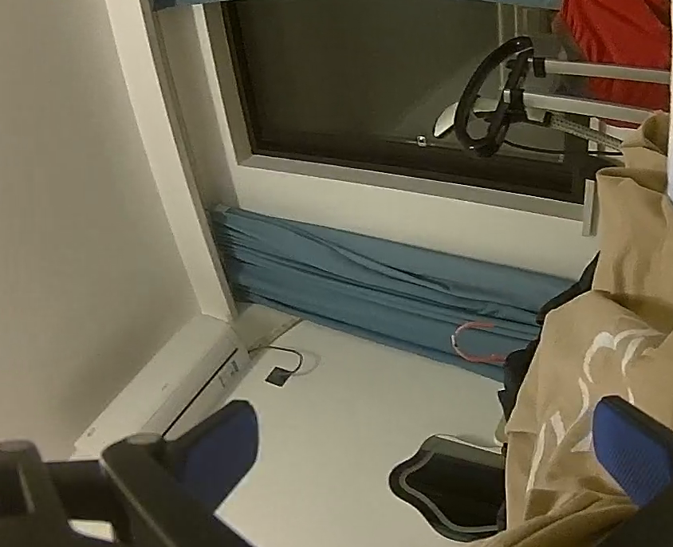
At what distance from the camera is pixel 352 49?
1.994 m

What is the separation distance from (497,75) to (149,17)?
143.9 centimetres

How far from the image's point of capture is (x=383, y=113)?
6.931 feet

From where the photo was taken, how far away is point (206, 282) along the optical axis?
273.7 cm

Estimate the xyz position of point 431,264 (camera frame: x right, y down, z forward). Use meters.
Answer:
(0.353, -0.035, 2.178)

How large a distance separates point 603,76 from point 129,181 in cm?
193.4

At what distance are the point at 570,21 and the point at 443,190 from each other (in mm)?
1032

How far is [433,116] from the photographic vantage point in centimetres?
201.2

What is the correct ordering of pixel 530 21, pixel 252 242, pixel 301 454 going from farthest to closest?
pixel 252 242
pixel 301 454
pixel 530 21

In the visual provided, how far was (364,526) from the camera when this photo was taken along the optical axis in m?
1.893

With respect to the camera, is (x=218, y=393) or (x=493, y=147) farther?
(x=218, y=393)

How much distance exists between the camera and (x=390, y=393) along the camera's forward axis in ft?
7.707

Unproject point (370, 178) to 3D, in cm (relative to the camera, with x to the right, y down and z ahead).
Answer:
(12.5, -36.0, 221.5)

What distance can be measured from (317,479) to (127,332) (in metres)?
1.088

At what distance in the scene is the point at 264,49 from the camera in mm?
2187

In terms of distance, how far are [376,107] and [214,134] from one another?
0.753 m

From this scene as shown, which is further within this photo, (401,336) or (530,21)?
(401,336)

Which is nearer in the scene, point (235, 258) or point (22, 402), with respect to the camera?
point (22, 402)

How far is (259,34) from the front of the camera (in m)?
2.154

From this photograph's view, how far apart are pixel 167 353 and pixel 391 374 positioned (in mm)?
996

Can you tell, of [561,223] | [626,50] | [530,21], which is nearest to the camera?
[626,50]

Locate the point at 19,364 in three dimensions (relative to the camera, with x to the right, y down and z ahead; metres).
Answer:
(-1.249, 0.348, 2.053)

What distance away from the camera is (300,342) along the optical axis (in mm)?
2666
